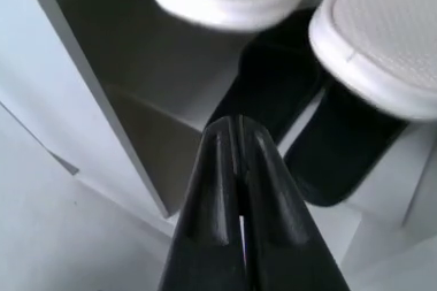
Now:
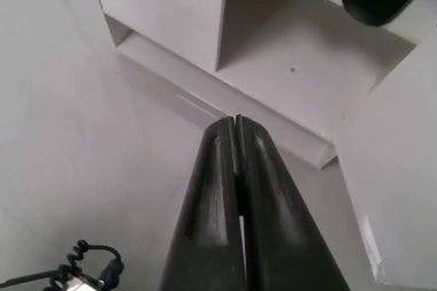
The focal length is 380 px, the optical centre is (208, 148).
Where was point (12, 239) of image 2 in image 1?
out of view
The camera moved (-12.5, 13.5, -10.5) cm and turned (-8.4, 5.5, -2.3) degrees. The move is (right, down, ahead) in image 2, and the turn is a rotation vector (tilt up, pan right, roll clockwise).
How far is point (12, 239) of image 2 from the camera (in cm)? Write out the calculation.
Match in image 1: out of view, so can't triangulate
Estimated depth ≈ 75.5 cm
